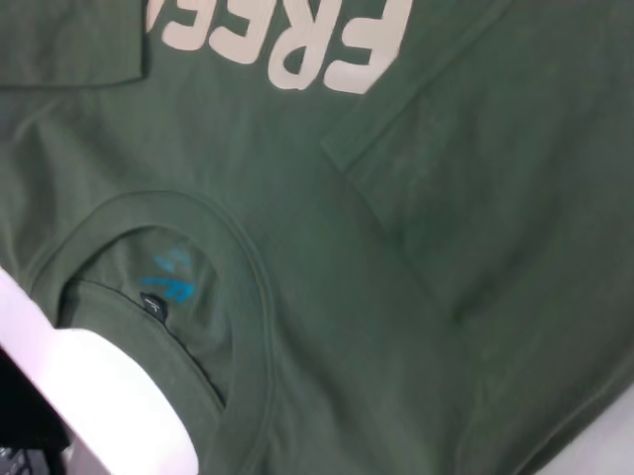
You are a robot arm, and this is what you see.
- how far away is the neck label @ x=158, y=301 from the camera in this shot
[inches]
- The camera is 12.5 in from the neck label @ x=158, y=301.
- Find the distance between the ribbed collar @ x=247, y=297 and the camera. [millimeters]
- Roughly 283 mm.
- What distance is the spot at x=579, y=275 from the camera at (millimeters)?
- It's about 217 mm away.
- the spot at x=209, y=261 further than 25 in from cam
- no
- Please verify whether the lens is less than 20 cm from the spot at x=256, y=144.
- no
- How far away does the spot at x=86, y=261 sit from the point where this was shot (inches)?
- Estimated at 13.7 in.
